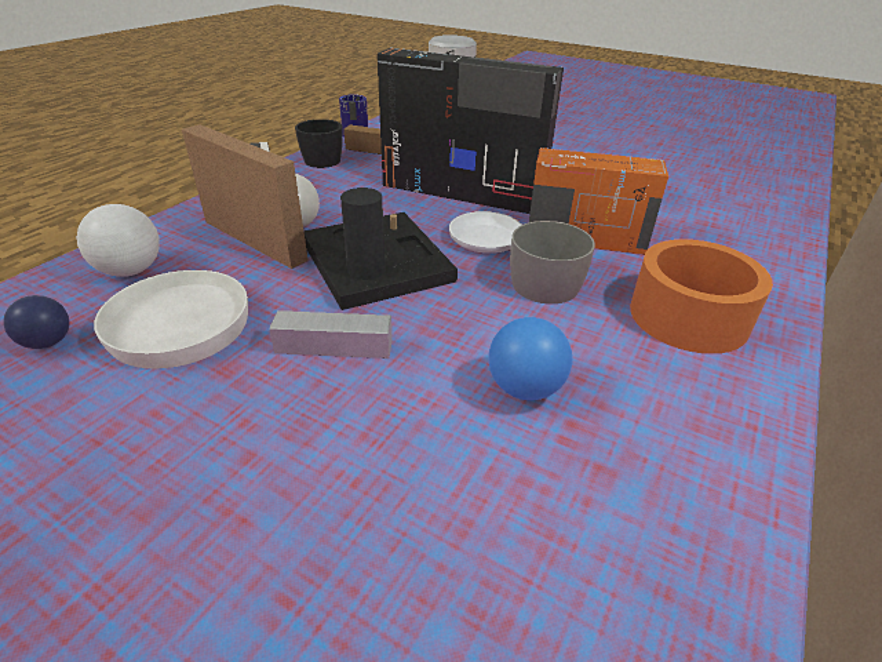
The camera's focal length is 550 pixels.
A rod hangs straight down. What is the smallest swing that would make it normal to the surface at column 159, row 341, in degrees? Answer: 0
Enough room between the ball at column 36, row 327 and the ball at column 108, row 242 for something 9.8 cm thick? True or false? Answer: False
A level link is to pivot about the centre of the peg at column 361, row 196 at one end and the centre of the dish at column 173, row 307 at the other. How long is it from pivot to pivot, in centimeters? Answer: 15.9
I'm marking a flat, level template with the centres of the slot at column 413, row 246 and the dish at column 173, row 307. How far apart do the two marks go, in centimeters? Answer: 21.4
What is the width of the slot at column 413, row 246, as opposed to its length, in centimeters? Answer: 2.1
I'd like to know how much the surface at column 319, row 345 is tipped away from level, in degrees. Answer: 90
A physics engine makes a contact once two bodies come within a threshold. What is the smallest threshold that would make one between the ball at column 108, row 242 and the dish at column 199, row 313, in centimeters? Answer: 2.2
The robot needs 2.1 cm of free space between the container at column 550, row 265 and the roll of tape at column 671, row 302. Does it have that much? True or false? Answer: True
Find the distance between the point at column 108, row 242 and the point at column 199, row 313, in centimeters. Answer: 9.8
